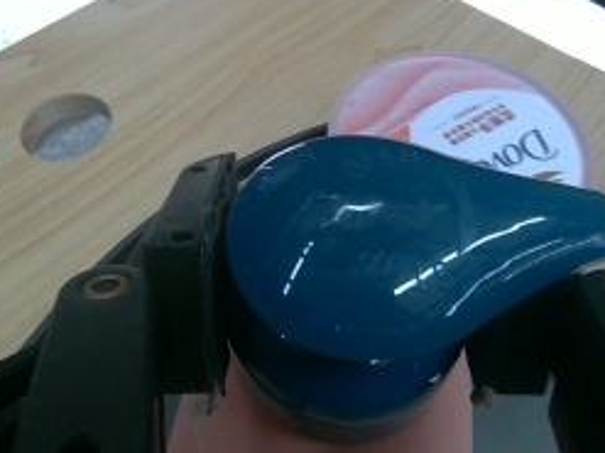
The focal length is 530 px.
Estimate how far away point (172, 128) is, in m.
0.29
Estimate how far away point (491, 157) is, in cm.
19.0
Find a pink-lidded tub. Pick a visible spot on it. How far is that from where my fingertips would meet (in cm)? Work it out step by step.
Where the fingertips would meet: pixel (332, 216), depth: about 11.4 cm
Pink-lidded tub: pixel (447, 101), depth: about 20.7 cm
Forward = object depth - fingertip depth = 20.7 - 11.4 = 9.3 cm
Right of the fingertips: about 5.3 cm
Down from the fingertips: about -3.9 cm
Total distance = sqrt(forward^2 + right^2 + down^2) = sqrt(9.3^2 + 5.3^2 + (-3.9)^2) = 11.4 cm
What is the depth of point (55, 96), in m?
0.31
